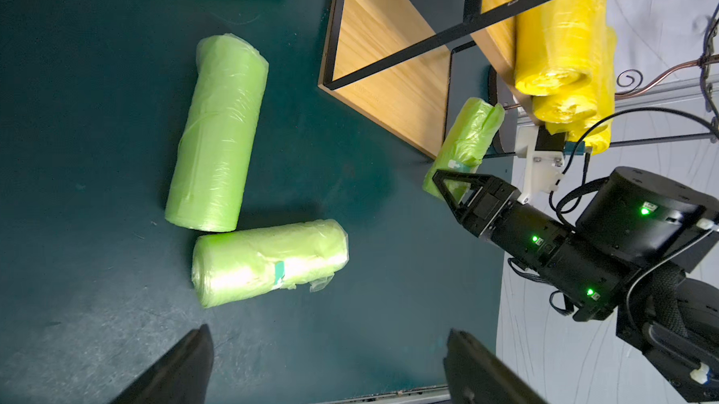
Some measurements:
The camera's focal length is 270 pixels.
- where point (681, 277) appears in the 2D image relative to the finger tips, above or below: Above.
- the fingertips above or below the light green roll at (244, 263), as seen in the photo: Below.
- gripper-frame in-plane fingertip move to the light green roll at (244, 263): Left 7 cm / down 5 cm.
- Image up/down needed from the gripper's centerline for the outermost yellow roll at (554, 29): Up.
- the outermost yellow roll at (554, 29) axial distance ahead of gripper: 16 cm.
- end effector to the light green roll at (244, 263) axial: 10 cm.
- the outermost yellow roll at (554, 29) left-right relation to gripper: Right.
